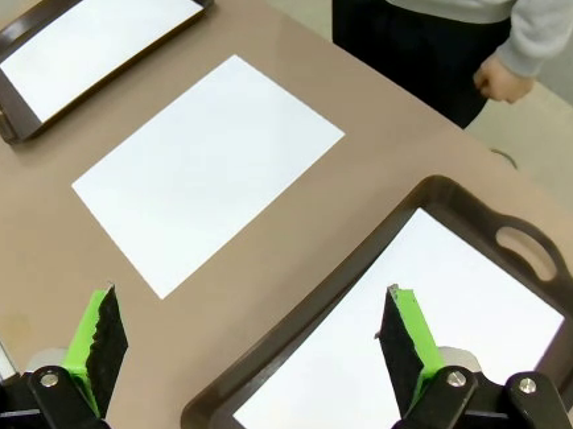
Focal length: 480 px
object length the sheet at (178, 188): 29.2 cm
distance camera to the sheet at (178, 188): 57.6 cm
